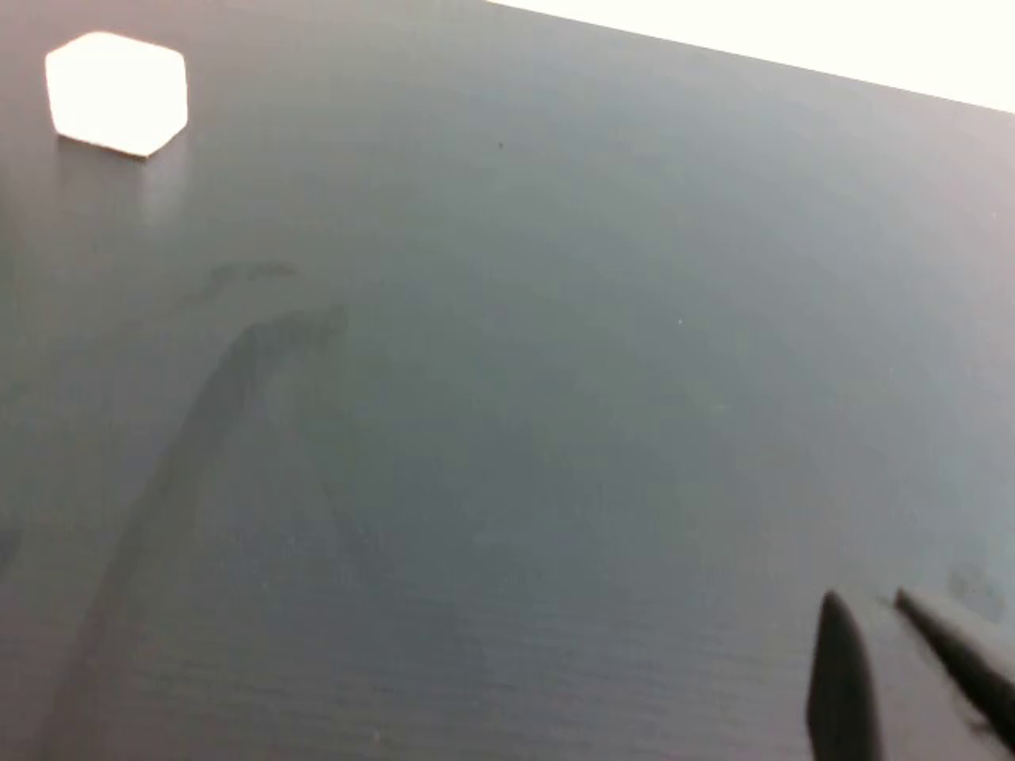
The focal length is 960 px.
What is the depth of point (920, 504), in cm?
27.1
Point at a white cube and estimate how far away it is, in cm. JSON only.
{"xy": [118, 87], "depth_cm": 31.1}
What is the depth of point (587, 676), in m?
0.21
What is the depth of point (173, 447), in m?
0.23
